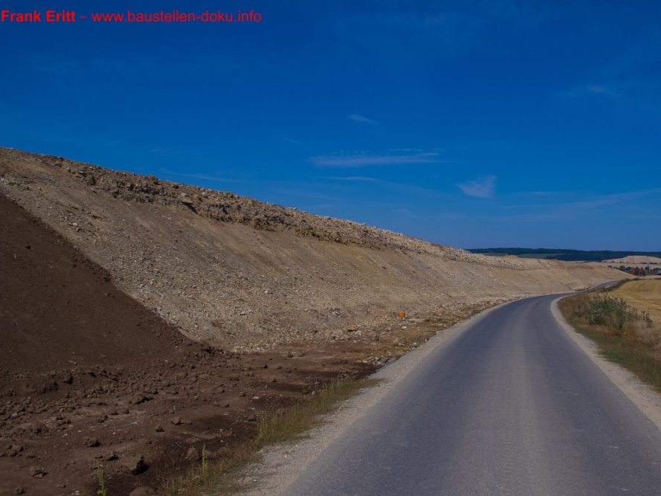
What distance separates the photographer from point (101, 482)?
4.84 meters

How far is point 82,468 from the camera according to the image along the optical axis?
17.9ft

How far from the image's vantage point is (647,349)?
44.9 feet

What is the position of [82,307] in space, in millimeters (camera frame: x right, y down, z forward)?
(-6213, 1495, 11201)

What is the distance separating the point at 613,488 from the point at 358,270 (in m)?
28.5

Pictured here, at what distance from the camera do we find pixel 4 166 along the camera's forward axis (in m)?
17.6

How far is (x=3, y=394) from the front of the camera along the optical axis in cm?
727

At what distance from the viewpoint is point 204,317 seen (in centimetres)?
1513

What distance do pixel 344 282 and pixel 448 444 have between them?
22.7m

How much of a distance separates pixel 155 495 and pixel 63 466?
4.92 feet

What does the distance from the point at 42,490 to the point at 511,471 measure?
17.1 feet

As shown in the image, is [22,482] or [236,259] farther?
[236,259]

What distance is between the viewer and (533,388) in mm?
8914

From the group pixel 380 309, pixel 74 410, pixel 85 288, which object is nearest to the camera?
pixel 74 410

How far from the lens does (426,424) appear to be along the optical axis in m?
6.74

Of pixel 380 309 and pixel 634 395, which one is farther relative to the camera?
pixel 380 309

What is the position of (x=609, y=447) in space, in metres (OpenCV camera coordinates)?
(3.69, 2.63, 5.72)

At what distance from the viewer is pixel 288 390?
960 centimetres

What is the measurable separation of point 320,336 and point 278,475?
496 inches

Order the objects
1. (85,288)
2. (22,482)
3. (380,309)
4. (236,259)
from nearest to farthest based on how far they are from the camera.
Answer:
1. (22,482)
2. (85,288)
3. (236,259)
4. (380,309)

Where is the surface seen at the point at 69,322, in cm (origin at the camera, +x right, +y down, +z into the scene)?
(-600, 172, 1030)

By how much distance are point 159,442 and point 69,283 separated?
722 cm
